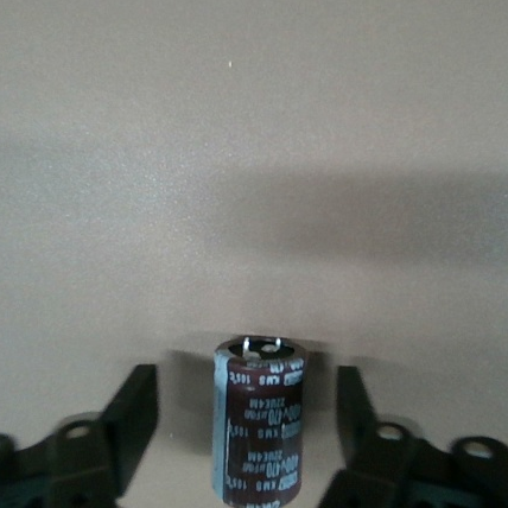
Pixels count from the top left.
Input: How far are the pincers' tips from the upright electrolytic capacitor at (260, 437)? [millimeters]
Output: Roughly 29 mm
